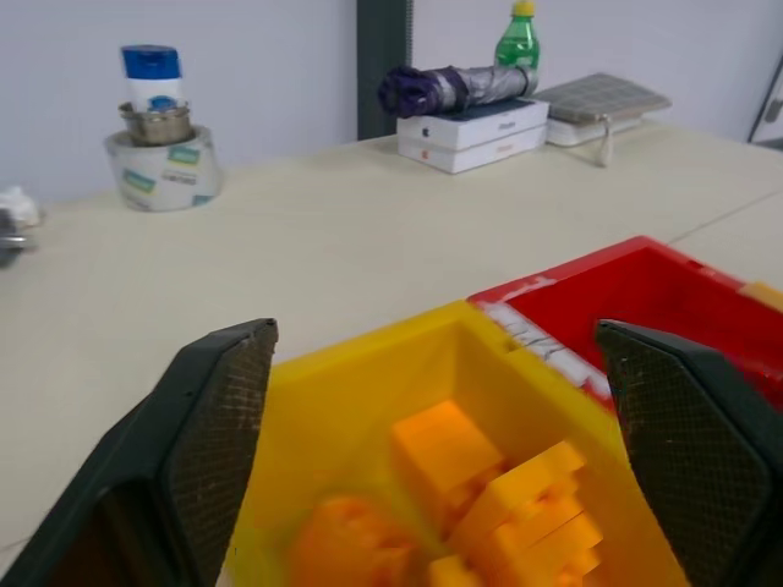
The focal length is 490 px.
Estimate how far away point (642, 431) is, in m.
0.083
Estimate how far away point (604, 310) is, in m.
0.259
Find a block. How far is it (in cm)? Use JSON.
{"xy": [349, 544], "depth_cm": 16.9}
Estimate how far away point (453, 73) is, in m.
0.551
